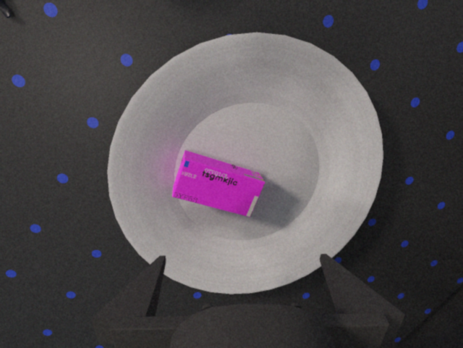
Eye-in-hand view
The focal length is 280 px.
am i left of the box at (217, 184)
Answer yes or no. No
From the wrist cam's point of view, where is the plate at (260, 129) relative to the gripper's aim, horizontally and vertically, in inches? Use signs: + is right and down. 0.7, -2.0
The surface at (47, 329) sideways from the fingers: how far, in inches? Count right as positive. -6.8
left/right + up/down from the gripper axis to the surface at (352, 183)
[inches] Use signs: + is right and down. 3.7, -0.2
